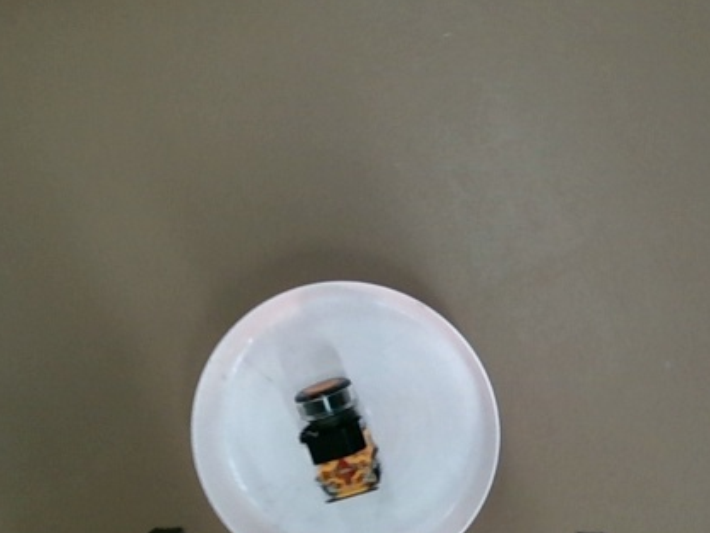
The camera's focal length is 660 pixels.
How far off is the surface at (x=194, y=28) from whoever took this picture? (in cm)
around 41.8 centimeters
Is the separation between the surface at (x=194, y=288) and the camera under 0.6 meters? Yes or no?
yes
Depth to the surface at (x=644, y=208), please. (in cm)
around 38.6 centimeters
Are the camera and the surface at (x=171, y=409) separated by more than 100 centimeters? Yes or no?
no
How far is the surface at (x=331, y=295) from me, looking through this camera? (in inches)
around 15.6 inches
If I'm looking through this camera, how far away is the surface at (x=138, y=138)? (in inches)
around 16.6 inches
